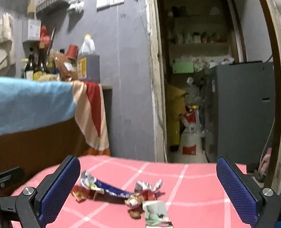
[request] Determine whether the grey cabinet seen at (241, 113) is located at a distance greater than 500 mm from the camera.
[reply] yes
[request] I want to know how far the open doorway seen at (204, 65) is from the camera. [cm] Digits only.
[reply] 177.2
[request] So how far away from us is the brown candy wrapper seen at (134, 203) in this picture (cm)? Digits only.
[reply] 23.2
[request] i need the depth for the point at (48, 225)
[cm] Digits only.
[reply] 18.7
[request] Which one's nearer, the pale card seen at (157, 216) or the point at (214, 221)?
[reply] point at (214, 221)
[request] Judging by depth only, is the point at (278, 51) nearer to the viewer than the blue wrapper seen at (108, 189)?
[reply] no
